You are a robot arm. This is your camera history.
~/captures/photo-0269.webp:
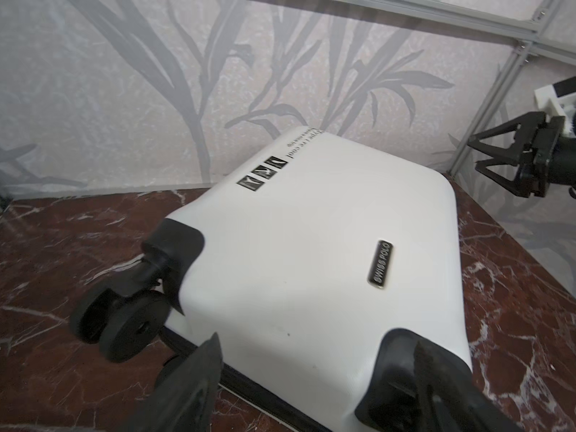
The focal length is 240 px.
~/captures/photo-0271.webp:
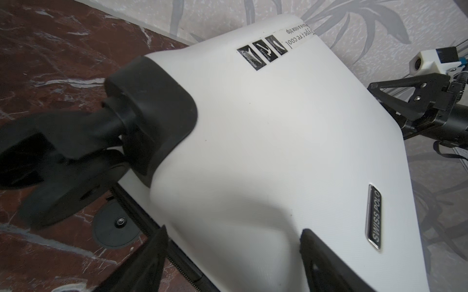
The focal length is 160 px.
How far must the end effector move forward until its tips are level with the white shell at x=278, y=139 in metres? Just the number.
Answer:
0.056
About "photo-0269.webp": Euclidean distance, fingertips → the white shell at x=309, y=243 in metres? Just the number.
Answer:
0.145
